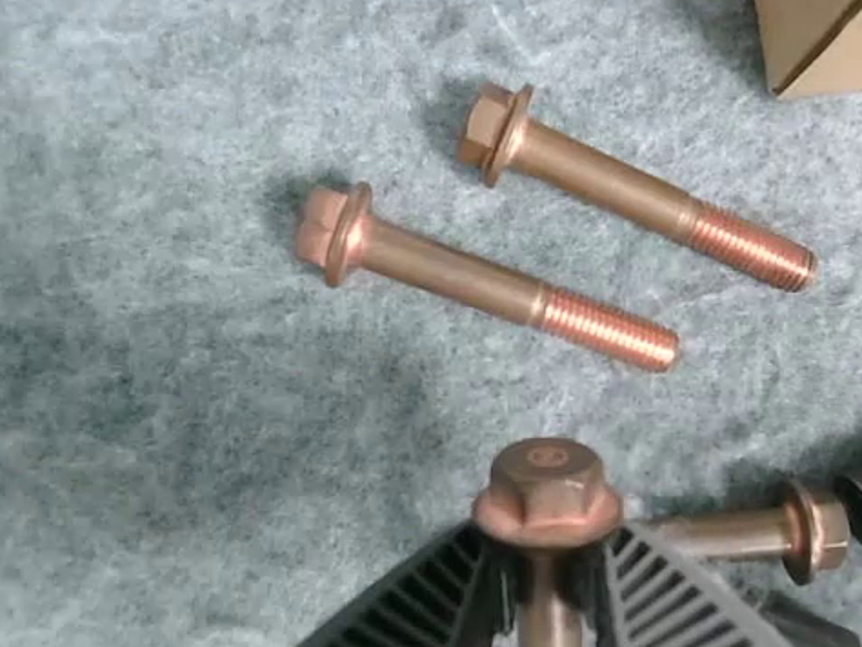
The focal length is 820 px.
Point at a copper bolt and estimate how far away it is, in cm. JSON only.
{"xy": [504, 137], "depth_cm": 15.1}
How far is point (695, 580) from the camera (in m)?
0.105
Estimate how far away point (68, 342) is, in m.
0.154
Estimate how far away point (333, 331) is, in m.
0.160
